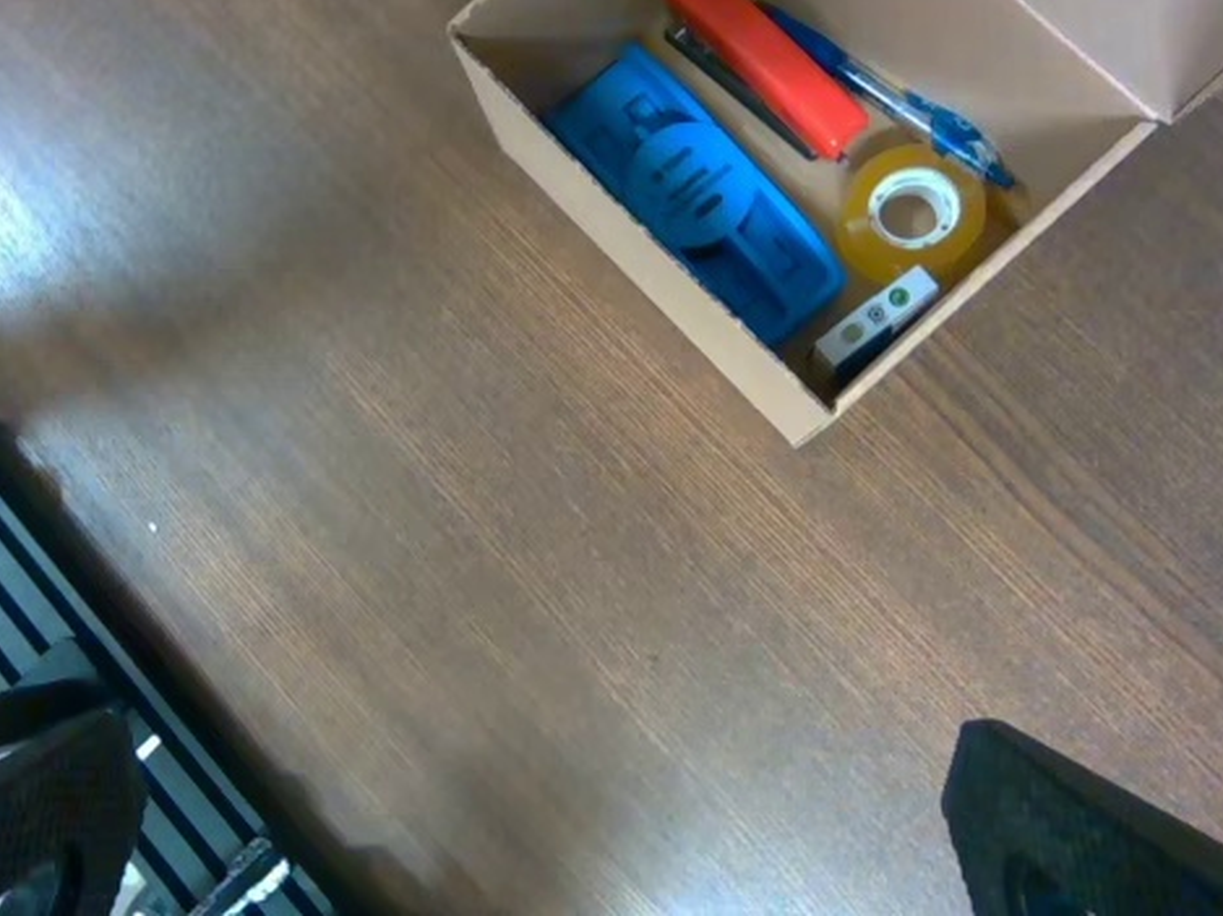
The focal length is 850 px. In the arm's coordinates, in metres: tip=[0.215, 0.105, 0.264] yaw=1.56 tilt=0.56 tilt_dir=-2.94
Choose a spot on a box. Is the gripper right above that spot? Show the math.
Box: pixel (1073, 58)
Where the gripper would land: (634, 597)
Error right in the picture ≈ 0.143 m
Error up in the picture ≈ 0.177 m
Picture right, in the arm's axes = (cos(yaw), sin(yaw)) = (cos(1.56), sin(1.56)) = (0.011, 1.000)
Picture up, in the arm's axes = (-sin(yaw), cos(yaw)) = (-1.000, 0.011)
Move = error right * picture right + error up * picture up = 0.143 * (0.011, 1.000) + 0.177 * (-1.000, 0.011) = (-0.175, 0.145) m
Target = tip + move = (0.215, 0.105) + (-0.175, 0.145) = (0.040, 0.250) m
Distance to move = sqrt((-0.175)^2 + 0.145^2) = 0.227 m
Lined up (within 0.02 m)? 0.227 >= 0.02, so no
